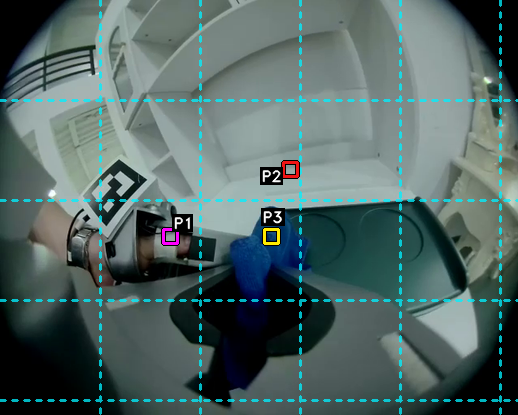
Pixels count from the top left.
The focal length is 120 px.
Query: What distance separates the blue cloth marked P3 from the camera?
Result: 10.6 cm
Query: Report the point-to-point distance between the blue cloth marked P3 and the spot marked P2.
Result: 42.8 cm
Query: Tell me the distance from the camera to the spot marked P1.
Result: 8.3 cm
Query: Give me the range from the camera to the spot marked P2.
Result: 47.8 cm
